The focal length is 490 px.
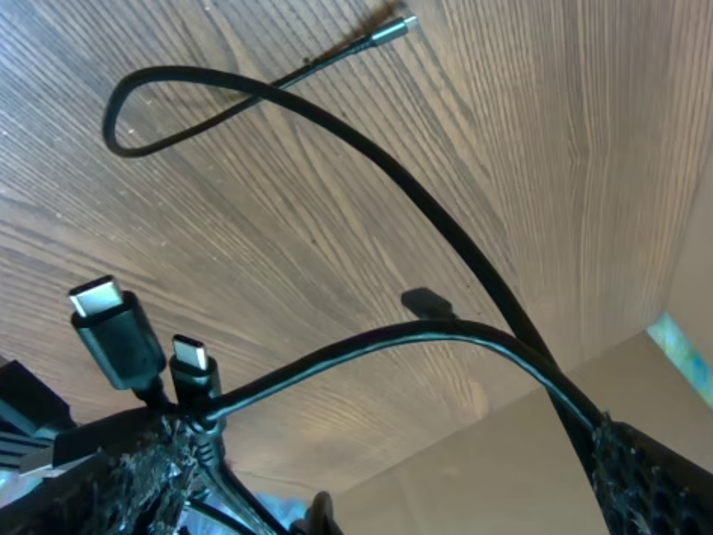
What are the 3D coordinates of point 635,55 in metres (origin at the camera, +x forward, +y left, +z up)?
(0.388, -0.232, 0.177)

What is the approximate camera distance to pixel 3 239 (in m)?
0.336

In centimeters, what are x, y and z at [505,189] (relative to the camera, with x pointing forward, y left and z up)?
(46.6, -14.5, 7.6)

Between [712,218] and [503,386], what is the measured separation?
461 mm

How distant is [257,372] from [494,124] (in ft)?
1.211

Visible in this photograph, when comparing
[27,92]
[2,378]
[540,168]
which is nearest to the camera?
[2,378]

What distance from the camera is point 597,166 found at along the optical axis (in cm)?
48.6

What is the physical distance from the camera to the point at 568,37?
354 mm

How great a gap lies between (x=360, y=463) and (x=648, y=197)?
696 mm

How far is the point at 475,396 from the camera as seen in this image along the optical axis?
0.896m

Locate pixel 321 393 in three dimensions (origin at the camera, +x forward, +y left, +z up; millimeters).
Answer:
(663, 46, -169)

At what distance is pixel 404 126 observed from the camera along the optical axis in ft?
1.207

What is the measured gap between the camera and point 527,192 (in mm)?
480

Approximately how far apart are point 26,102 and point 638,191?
0.574 meters

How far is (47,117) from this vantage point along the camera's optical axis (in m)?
0.286

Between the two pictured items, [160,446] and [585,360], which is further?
[585,360]

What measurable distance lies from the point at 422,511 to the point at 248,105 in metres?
0.921

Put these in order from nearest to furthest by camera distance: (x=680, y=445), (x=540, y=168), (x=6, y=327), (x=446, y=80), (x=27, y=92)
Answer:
(x=27, y=92) < (x=446, y=80) < (x=6, y=327) < (x=540, y=168) < (x=680, y=445)

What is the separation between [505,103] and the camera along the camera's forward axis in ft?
1.255

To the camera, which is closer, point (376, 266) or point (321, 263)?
point (321, 263)

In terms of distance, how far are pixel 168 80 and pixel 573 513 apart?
971 mm

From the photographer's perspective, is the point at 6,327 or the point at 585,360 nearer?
the point at 6,327

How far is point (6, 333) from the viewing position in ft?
1.308
